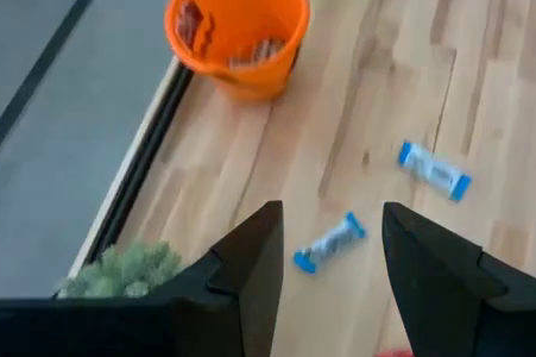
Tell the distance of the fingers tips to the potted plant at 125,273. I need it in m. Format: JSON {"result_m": 0.321}
